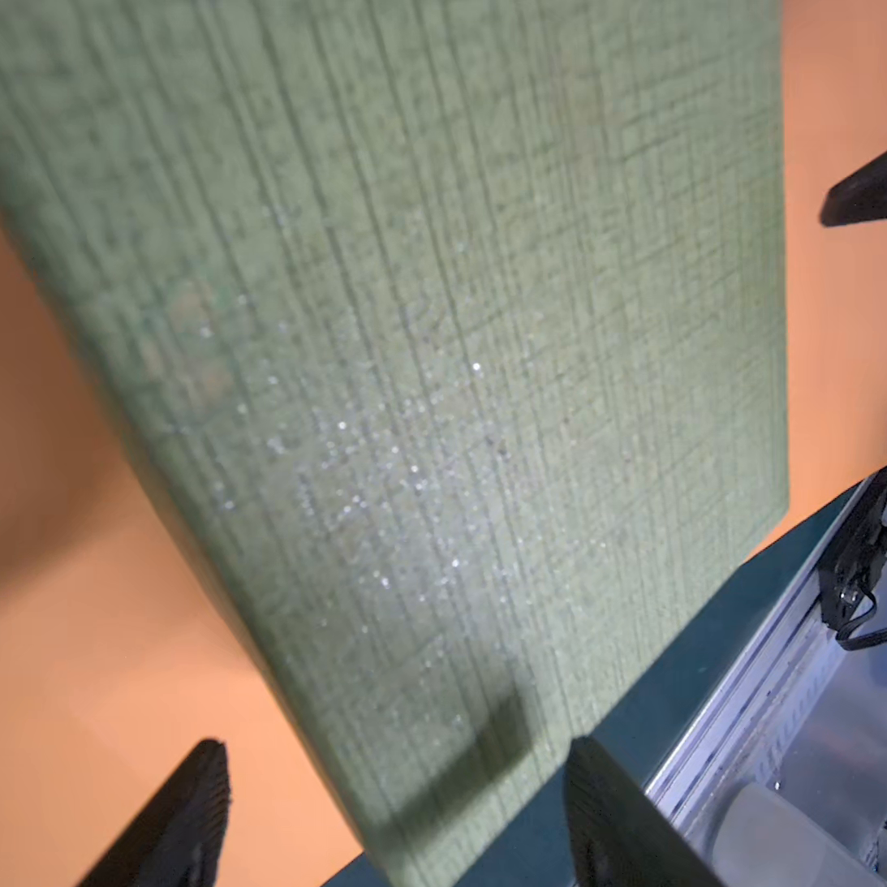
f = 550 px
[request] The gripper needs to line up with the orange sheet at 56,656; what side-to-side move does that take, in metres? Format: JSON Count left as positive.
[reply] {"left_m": 0.077}
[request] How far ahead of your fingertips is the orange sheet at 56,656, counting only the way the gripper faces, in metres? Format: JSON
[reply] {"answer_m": 0.029}
